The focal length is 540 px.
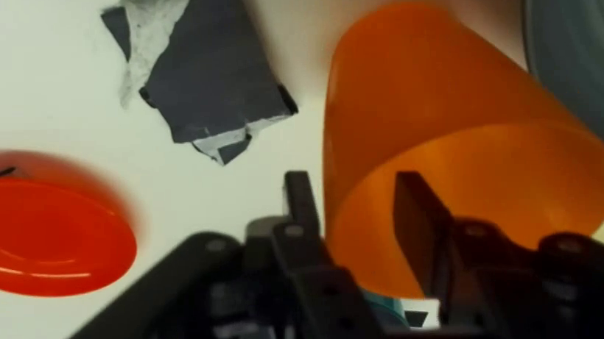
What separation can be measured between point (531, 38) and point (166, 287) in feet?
0.478

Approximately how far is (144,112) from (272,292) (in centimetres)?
12.0

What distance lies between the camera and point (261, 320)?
4.91 inches

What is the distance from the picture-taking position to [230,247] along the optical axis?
0.119 m

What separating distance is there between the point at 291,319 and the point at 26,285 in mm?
227

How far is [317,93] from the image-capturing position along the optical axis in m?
0.217

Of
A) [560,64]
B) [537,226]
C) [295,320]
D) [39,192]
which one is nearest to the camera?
[295,320]

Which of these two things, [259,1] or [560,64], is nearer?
[259,1]

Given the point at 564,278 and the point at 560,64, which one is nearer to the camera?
the point at 564,278

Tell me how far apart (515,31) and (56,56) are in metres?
0.170

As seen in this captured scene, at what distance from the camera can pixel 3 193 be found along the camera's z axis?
0.227 metres

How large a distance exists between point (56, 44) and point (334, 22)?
0.332 feet

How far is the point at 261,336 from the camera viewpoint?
29.4cm

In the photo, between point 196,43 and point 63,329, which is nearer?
point 196,43

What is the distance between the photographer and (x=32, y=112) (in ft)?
0.682

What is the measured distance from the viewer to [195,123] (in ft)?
0.700

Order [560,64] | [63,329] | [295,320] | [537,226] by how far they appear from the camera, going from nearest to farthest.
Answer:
[295,320]
[537,226]
[560,64]
[63,329]

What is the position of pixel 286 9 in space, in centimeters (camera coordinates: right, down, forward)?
(-0.5, -5.6, 18.8)

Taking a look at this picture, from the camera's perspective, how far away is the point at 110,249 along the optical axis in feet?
0.869

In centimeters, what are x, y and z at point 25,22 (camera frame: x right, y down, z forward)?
(-9.7, -5.2, 17.9)

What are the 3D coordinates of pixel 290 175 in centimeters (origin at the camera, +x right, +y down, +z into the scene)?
(-0.4, 0.2, 16.3)

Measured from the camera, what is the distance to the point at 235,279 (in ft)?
0.387

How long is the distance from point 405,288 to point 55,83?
14.7 centimetres
